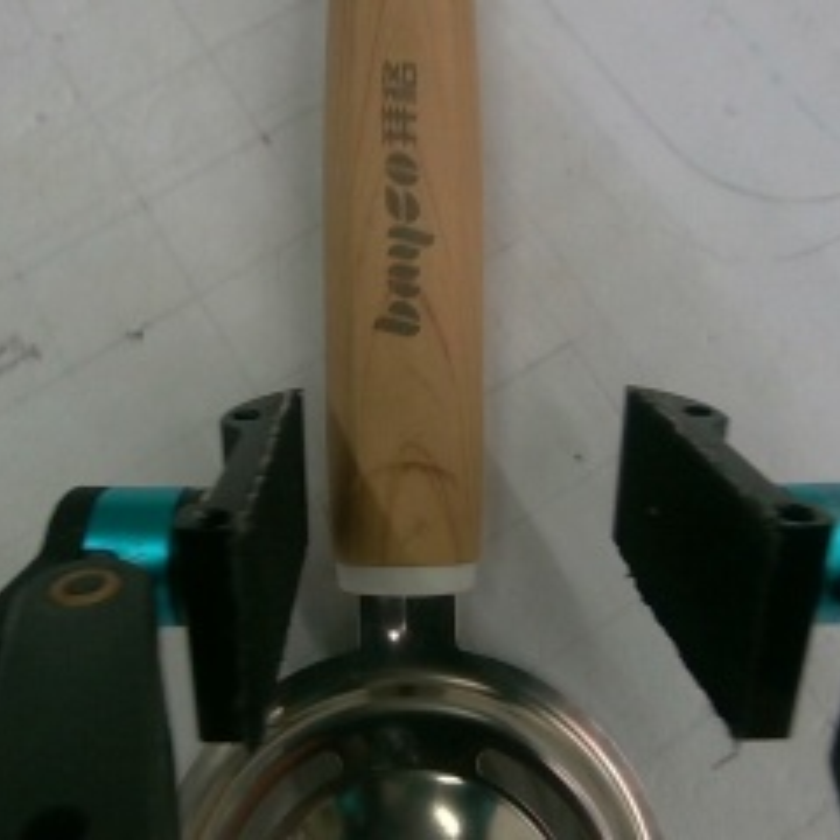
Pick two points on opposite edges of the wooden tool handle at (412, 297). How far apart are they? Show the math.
True size ≈ 2.1 cm
Opposite edges: (327, 297), (481, 297)
Apparent size = 481 - 327 = 154 px
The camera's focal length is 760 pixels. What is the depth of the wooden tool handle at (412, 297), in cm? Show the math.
Depth = focal length · true size / apparent size = 760 · 2.1 / 154 = 10.4 cm
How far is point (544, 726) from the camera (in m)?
0.099
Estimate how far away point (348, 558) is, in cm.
10.2
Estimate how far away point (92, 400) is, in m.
0.122
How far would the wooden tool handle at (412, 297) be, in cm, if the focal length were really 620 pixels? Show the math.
Depth = focal length · true size / apparent size = 620 · 2.1 / 154 = 8.5 cm
